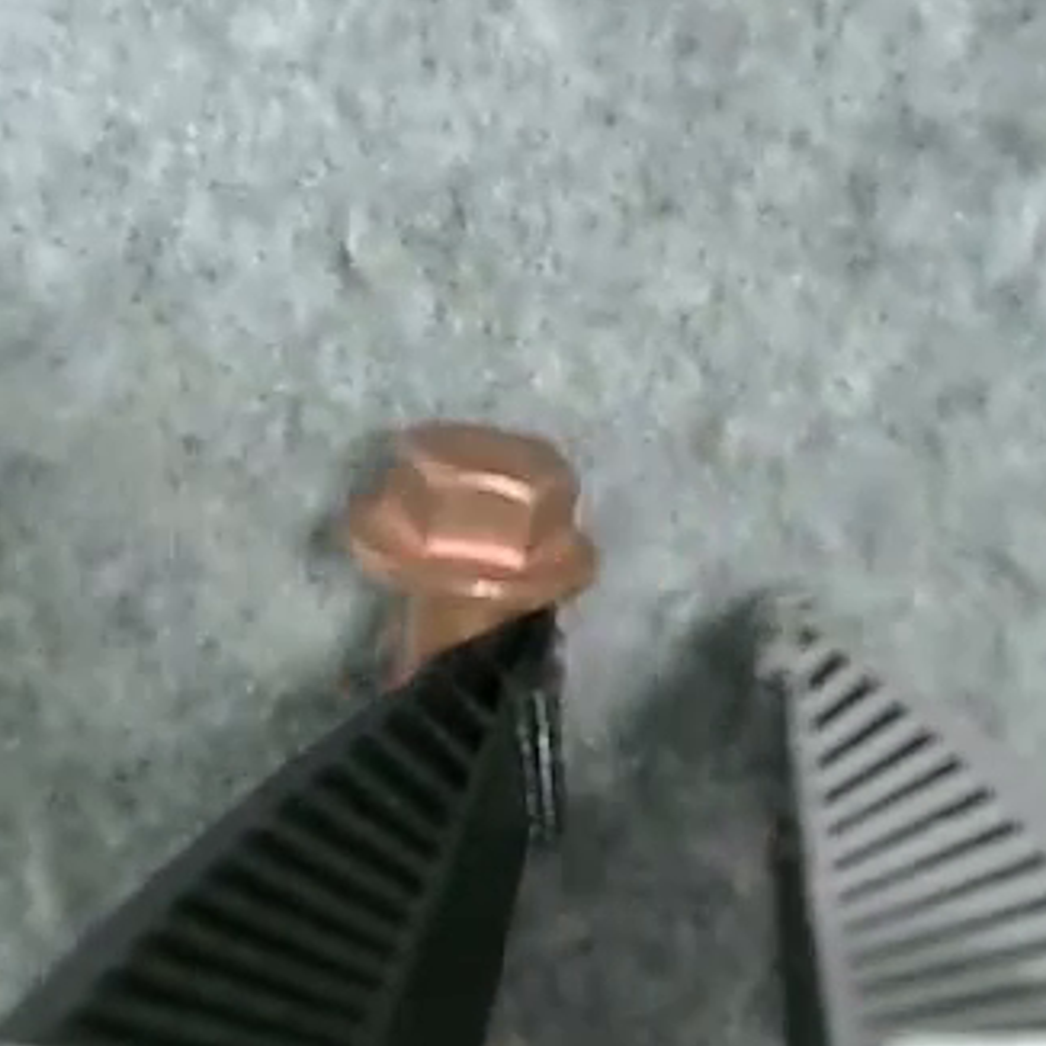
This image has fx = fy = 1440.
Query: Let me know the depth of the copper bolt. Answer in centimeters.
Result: Around 10.6 centimeters
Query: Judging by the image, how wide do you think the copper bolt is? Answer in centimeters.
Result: Around 1.8 centimeters
